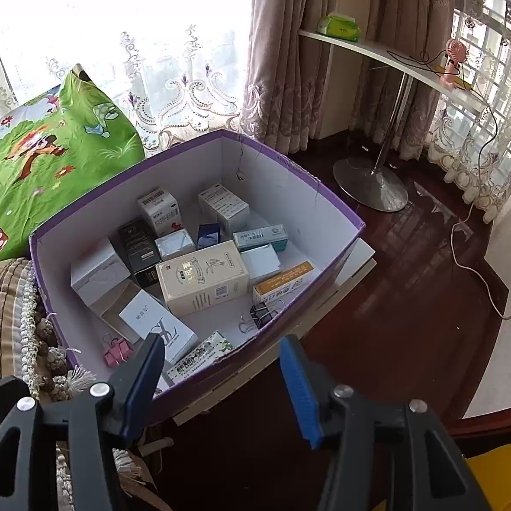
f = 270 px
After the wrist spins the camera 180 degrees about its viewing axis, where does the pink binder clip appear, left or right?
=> right
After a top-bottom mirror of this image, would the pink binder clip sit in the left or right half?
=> left
